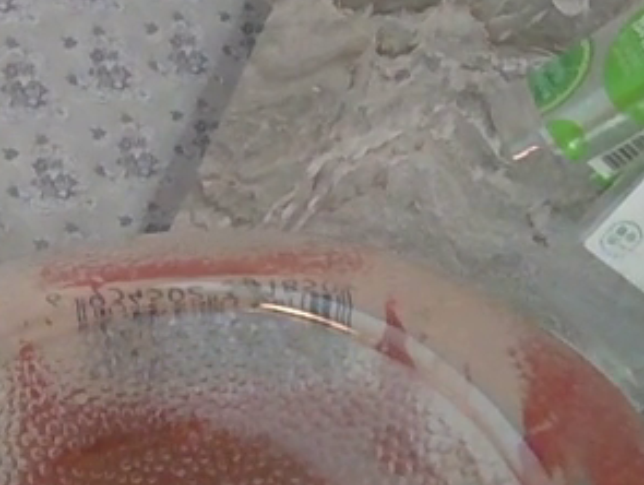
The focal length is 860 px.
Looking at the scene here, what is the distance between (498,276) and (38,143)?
0.44 metres

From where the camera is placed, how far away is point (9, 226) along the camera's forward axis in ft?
2.35

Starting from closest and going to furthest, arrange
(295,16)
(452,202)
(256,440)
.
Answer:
(256,440)
(452,202)
(295,16)

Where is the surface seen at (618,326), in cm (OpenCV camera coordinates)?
(11.4, 3.2, 35.9)

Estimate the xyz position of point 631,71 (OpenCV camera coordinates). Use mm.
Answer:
(137, -78, 404)

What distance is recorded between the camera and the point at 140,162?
2.616 feet

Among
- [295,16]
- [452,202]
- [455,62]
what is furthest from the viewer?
[295,16]

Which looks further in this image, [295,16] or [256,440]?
[295,16]

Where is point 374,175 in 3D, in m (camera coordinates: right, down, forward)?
(0.034, -0.045, 0.587)

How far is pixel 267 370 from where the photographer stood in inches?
2.90

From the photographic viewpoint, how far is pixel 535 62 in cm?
52.9

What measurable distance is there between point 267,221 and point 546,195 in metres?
0.23

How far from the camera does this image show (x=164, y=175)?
816mm

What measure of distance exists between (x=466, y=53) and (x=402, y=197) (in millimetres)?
107

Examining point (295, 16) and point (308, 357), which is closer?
point (308, 357)

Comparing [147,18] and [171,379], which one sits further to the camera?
[147,18]

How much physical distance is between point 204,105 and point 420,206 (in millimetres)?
364

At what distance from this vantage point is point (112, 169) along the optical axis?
779 millimetres

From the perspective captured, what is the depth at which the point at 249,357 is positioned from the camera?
0.242 feet

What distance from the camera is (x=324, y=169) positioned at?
62.9 centimetres

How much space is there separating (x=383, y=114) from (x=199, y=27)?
0.30m

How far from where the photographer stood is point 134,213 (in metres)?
0.80

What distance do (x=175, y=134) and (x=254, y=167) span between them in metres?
0.16
